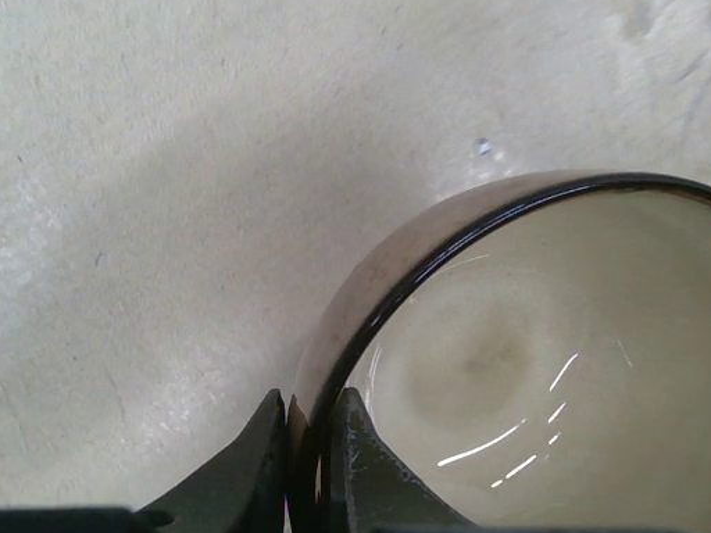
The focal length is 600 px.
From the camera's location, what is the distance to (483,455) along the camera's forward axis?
0.180m

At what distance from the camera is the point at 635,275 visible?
15.3 cm

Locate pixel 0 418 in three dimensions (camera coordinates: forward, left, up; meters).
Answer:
(0.191, 0.117, -0.050)

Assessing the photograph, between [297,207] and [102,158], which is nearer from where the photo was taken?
[102,158]

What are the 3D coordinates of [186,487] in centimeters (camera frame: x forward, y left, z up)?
(8.5, 2.5, -3.2)

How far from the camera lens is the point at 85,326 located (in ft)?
0.637

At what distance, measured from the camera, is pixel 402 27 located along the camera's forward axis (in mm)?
207

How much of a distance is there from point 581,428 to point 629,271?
0.053 meters

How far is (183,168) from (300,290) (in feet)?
0.188

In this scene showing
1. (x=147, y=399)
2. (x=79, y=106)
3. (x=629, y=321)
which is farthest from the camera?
(x=147, y=399)

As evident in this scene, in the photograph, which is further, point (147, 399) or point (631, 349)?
point (147, 399)

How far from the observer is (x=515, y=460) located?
18.0cm

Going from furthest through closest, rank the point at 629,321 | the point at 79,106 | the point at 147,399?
the point at 147,399, the point at 79,106, the point at 629,321

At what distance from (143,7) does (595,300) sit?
0.158 m

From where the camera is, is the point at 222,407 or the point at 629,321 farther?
the point at 222,407

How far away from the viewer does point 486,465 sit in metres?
0.180

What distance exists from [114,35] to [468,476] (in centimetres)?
17.1

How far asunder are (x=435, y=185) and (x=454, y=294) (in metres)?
0.067

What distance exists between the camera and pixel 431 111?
0.216 metres

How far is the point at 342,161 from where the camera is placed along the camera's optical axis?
21.0cm

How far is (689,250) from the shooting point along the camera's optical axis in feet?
0.457

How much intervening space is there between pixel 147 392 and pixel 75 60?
0.356 feet

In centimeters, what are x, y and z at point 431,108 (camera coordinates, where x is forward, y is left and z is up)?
(21.6, -2.7, 5.6)
